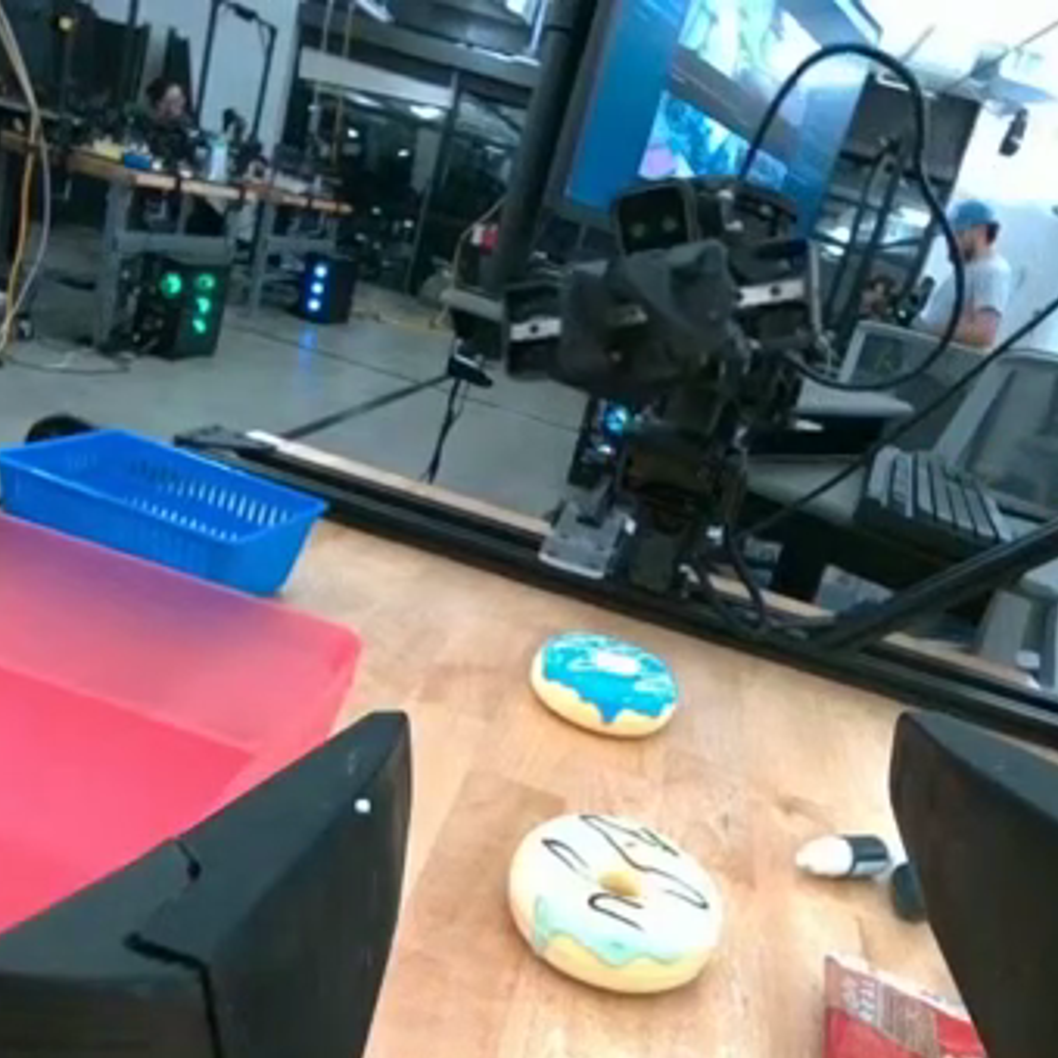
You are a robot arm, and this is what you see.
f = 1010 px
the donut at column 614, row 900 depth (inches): 14.5
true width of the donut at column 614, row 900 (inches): 3.1
